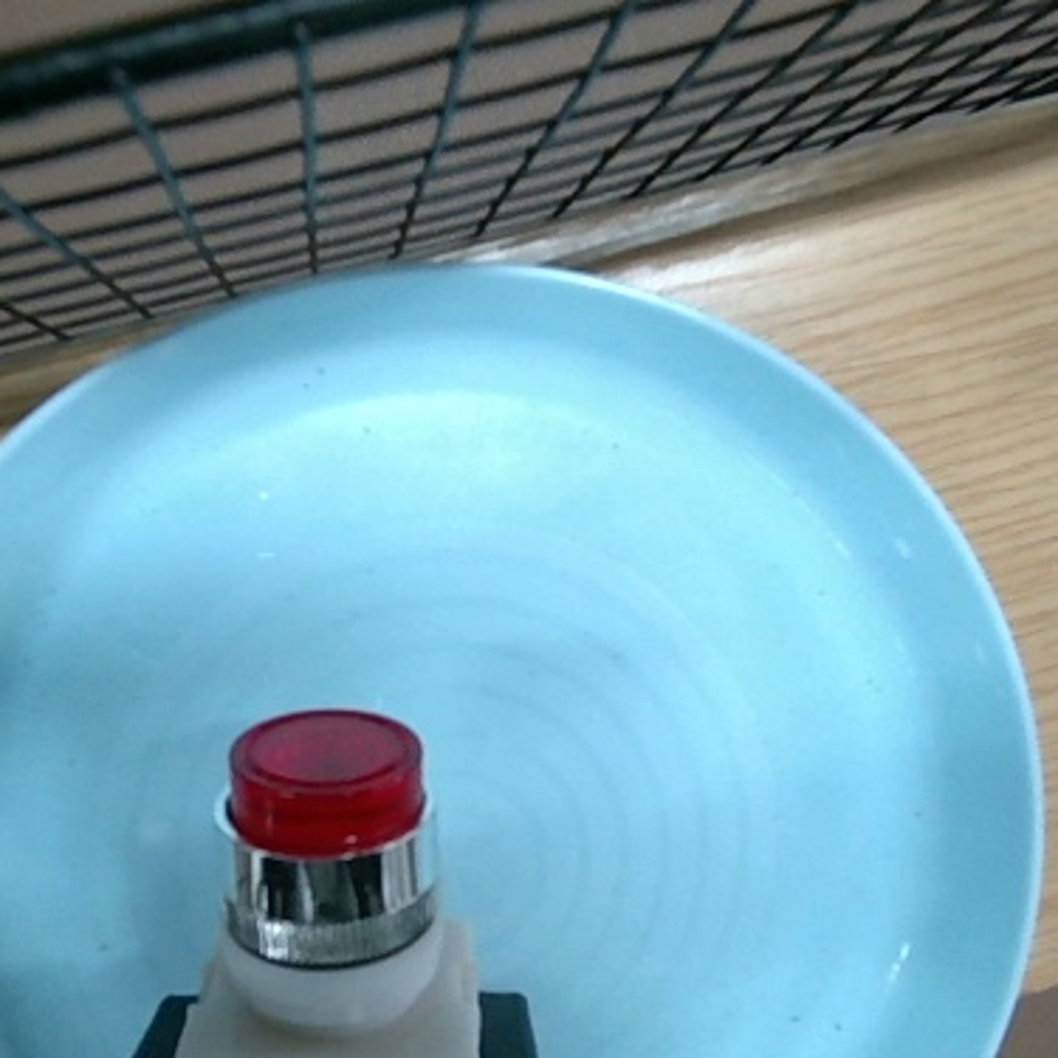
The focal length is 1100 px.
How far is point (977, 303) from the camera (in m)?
0.222
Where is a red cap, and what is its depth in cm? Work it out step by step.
Position in the image: (325, 785)
Edges: (232, 784), (421, 784)
Span in pixels = 421 − 232 = 189 px
True span ≈ 2.3 cm
Depth = focal length × true span ÷ span in pixels = 1100 × 2.3 ÷ 189 = 13.4 cm
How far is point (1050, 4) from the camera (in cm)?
15.5
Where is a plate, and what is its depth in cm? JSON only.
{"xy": [537, 517], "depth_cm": 19.3}
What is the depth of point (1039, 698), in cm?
24.0
